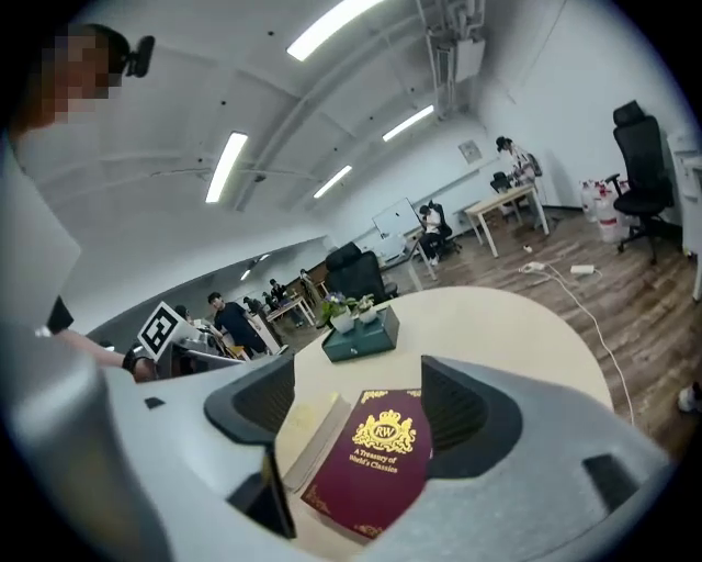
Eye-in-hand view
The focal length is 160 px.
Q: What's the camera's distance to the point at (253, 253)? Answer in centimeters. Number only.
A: 350.6
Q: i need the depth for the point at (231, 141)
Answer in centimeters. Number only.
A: 125.9
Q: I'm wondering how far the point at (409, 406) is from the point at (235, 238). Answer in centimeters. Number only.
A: 421.1
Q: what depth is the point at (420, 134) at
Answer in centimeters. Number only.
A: 340.4
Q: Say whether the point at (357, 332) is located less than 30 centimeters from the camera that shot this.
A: nope
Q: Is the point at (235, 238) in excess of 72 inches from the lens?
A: yep
